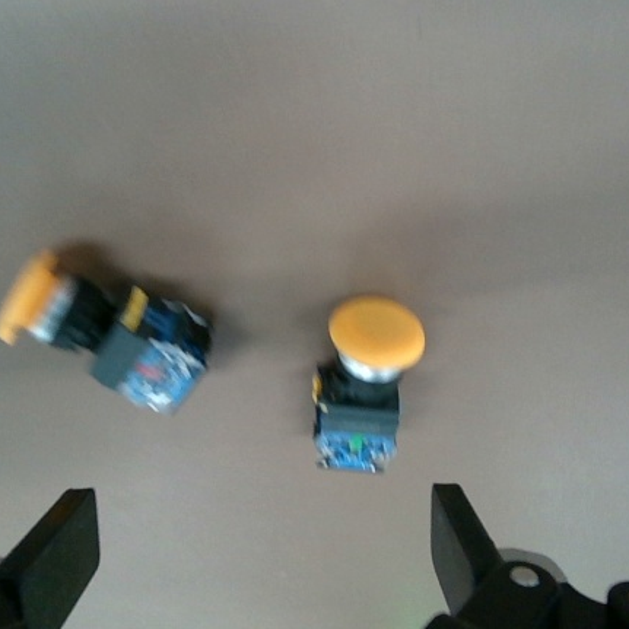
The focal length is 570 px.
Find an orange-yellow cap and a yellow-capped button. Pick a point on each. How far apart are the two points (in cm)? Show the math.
Orange-yellow cap: pixel (34, 285), depth ≈ 21.3 cm
Yellow-capped button: pixel (375, 330), depth ≈ 22.5 cm
Difference across the image ≈ 13.2 cm
Depth difference = 22.5 - 21.3 = 1.2 cm
Straight-line distance = √(difference across the image² + depth difference²) = √(13.2² + 1.2²) = 13.3 cm
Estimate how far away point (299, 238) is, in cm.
22.8
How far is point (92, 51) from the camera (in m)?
0.190
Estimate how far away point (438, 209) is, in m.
0.220
